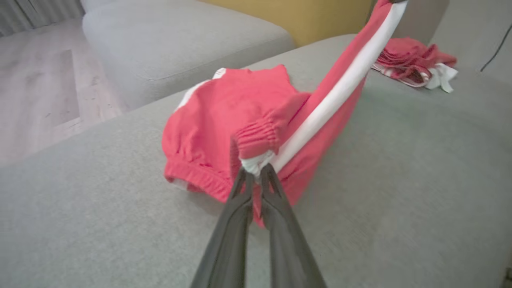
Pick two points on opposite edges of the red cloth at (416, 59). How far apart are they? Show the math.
Physical size ≈ 6.4 cm
Edges: (409, 82), (422, 44)
Apparent size = √((422 − 409)² + (82 − 44)²) = 40 px
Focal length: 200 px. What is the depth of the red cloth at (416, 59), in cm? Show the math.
Distance from the camera = focal length × physical size ÷ apparent size = 200 × 6.4 ÷ 40 = 32.0 cm
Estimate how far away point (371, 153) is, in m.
0.23
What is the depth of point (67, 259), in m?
0.16
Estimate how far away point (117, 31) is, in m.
0.68
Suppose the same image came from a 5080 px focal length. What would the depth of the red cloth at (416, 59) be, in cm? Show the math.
Distance from the camera = focal length × physical size ÷ apparent size = 5080 × 6.4 ÷ 40 = 812.8 cm
